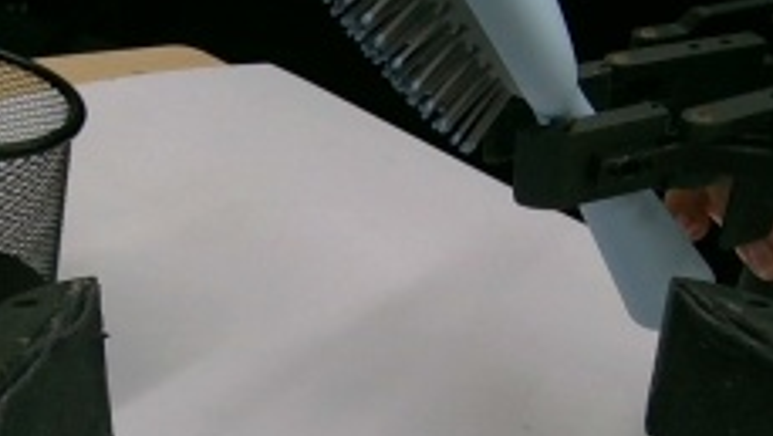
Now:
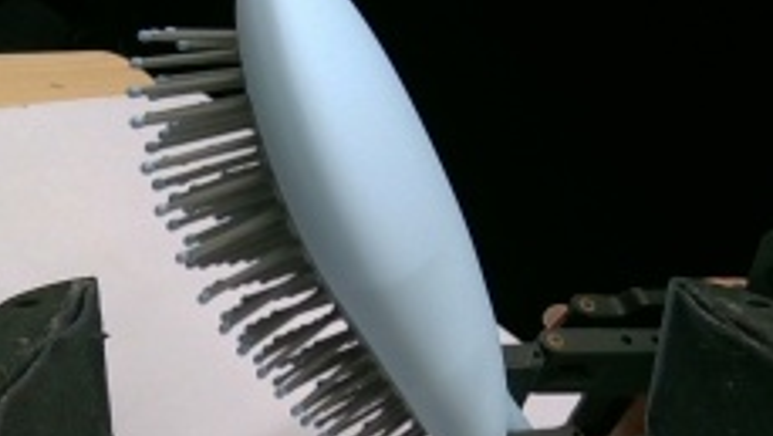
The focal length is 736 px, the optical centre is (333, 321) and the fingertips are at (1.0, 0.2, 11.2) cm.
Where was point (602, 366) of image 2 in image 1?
[674, 83]
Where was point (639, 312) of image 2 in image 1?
[701, 26]
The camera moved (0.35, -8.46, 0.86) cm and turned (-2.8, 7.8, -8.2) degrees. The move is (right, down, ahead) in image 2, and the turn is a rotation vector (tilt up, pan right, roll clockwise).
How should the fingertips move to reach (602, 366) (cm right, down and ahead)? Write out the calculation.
In image 1: (674, 83)
Lens distortion: small
Corrected for the turn = (674, 83) rotated by (2.8, -7.8, 8.2) degrees = (594, 99)
Parallax in y = 99 − 366 = -267 px
Pixels from centre = 99 − 321 = -222 px
Depth = (focal length × move down − pixels from centre × move ahead) / parallax = (736 × (-8.46) − (-222) × 0.86) / (-267) = (-6226.56 − (-190.92)) / (-267) = -6035.64 / (-267) = 22.6 cm
Right of the camera = (x − centre x) × depth / focal length = (602 − 333) × 22.6 / 736 = 8.3 cm
Down from the camera = (y − centre y) × depth / focal length = (366 − 321) × 22.6 / 736 = 1.4 cm
Offset = (right, down, depth) − fingertips = (8.3, 1.4, 22.6) − (1.0, 0.2, 11.2) = (7.3, 1.2, 11.4) cm
Would closing now pinch that exact spot? no
